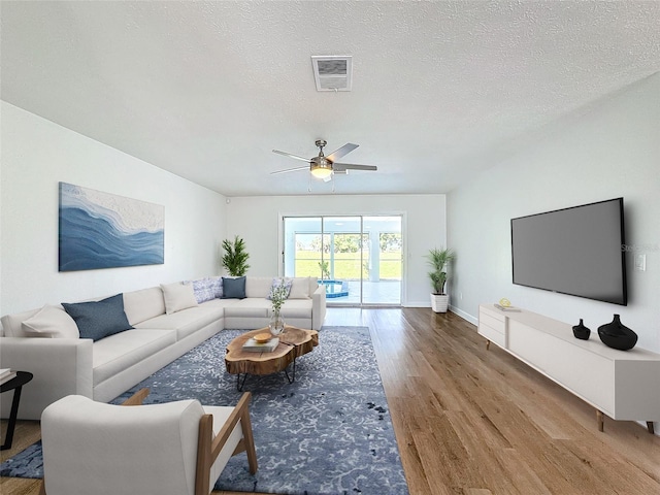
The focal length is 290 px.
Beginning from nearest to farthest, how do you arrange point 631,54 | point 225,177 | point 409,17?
point 409,17 < point 631,54 < point 225,177

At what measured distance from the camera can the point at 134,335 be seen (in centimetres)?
300

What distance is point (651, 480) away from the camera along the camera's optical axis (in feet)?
5.53

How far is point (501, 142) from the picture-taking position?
3482 mm

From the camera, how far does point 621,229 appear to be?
2328 mm

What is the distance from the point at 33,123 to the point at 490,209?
5.72 metres

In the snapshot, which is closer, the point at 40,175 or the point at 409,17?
the point at 409,17

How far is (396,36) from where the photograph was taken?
5.72 ft

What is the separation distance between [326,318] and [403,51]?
4719 mm

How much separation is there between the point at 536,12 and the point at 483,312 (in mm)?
3306

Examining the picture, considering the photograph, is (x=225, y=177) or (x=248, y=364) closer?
(x=248, y=364)

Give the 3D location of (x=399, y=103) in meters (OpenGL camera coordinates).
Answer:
(0.61, 1.25, -2.52)

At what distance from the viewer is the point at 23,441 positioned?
6.50 feet

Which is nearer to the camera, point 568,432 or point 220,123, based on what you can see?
point 568,432

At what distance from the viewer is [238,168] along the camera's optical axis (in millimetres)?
4594

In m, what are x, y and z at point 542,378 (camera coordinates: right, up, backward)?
(2.21, -1.37, -3.01)

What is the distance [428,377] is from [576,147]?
9.02 feet

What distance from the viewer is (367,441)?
200 cm

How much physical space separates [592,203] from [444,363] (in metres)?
2.19

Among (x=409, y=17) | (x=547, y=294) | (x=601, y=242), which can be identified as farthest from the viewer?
(x=547, y=294)

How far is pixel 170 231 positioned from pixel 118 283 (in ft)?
4.34

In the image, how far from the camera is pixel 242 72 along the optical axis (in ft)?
6.87

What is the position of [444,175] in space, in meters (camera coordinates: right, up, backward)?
(2.02, 1.26, -5.09)
